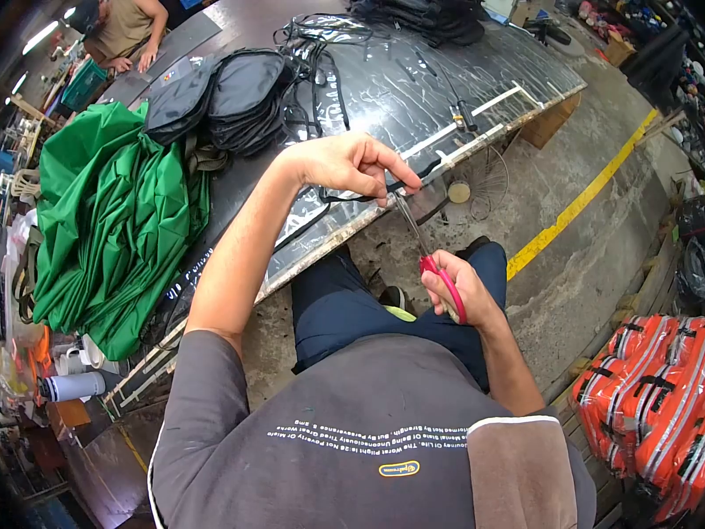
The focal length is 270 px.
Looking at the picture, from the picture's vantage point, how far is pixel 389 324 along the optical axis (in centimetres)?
55.6

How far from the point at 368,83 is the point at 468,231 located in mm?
899

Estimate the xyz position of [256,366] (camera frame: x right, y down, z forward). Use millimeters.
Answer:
(-502, 525, 1280)

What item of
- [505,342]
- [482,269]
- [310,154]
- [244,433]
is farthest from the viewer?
[482,269]

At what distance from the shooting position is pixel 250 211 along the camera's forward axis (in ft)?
0.991

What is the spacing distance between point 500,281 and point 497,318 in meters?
0.311

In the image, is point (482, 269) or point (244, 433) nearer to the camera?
point (244, 433)

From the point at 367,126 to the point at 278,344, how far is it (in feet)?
3.542

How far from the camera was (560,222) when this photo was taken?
1.193 metres

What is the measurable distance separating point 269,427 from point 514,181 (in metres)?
1.547

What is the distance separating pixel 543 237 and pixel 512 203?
24.6 cm

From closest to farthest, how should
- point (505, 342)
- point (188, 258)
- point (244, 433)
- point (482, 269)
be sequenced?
point (244, 433)
point (505, 342)
point (188, 258)
point (482, 269)

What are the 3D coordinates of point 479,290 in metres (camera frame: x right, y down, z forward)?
(0.173, 0.034, 0.342)

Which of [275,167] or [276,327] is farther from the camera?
[276,327]

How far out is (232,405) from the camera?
24.4 centimetres

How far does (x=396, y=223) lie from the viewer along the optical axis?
4.165ft

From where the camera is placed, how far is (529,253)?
3.853 ft

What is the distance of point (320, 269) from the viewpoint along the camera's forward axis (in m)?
0.625

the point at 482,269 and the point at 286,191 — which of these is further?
the point at 482,269

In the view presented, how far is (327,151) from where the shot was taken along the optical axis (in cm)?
29.0

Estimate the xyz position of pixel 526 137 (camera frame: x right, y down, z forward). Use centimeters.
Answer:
(106.9, -80.2, 129.1)

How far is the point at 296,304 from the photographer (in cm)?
62.3

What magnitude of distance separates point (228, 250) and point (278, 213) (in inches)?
3.04
